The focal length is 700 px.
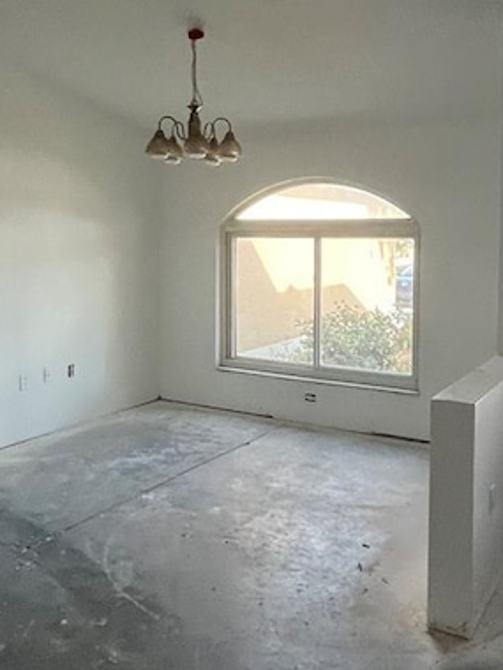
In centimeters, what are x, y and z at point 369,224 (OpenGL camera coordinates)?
(96, 92, -559)

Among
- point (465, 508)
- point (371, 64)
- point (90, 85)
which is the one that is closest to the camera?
point (465, 508)

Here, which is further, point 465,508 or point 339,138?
point 339,138

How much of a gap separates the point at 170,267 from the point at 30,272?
5.24 ft

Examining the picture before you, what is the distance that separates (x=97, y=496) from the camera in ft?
14.3

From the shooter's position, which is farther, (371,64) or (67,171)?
(67,171)

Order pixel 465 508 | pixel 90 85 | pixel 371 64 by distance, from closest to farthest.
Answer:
pixel 465 508 < pixel 371 64 < pixel 90 85

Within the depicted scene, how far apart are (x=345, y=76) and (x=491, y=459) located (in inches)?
108

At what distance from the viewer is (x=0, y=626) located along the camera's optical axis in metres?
2.94

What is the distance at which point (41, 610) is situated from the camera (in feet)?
10.1

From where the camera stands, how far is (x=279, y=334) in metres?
6.26

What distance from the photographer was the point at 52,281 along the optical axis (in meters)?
5.55

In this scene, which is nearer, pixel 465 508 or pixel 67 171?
pixel 465 508

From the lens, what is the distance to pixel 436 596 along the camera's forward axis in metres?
2.91

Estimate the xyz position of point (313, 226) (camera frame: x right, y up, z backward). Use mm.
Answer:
(528, 950, -5889)

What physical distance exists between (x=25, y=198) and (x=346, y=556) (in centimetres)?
346

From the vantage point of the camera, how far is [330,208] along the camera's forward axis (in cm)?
582

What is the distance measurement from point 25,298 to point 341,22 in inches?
121

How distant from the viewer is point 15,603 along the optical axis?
3124 millimetres

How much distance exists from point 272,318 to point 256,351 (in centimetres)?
36

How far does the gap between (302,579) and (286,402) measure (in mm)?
2804

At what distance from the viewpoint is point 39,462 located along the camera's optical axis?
16.2 ft

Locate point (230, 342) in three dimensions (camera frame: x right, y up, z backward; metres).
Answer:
(-0.20, -0.04, -6.50)
